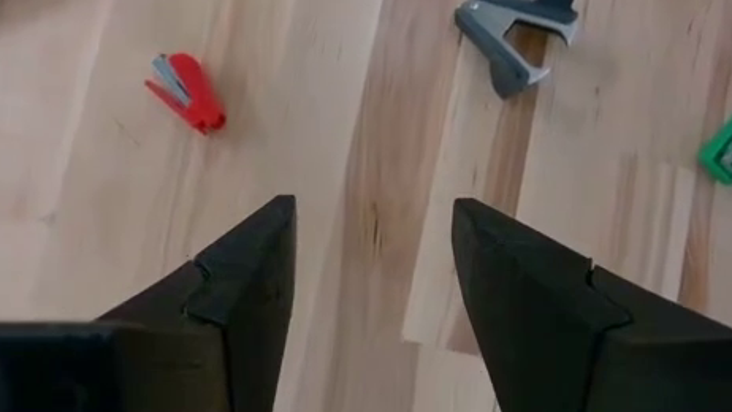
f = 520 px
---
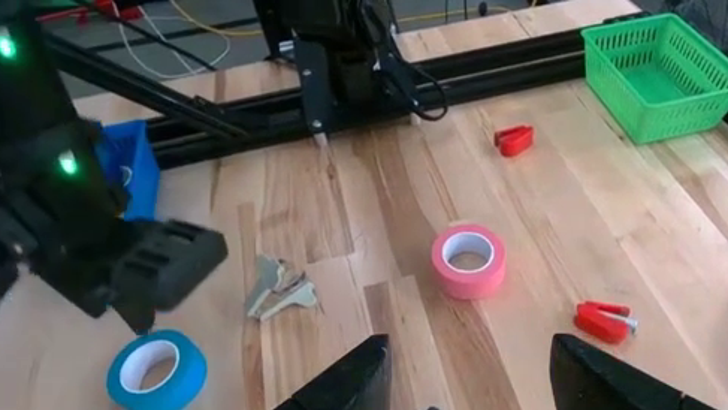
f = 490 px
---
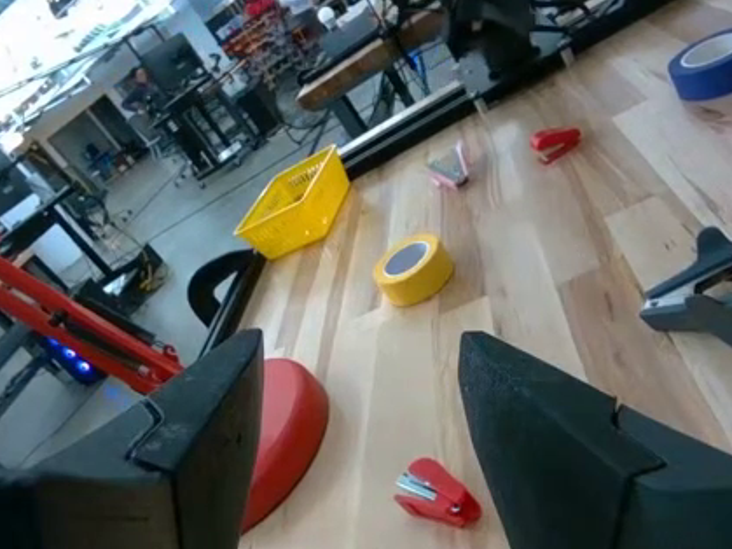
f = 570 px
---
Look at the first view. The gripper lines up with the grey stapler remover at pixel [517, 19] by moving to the right.
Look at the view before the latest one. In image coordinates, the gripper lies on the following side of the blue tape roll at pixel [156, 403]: right.
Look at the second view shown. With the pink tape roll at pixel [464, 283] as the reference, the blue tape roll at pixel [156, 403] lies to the left in the picture.
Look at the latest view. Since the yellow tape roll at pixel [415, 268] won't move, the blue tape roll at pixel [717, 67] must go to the left in the image to meet it.
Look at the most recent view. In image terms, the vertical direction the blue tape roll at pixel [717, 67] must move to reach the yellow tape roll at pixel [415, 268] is down.
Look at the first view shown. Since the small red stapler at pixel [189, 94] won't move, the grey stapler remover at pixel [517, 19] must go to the left in the image to meet it.
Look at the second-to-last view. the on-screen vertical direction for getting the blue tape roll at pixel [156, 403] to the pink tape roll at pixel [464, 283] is up
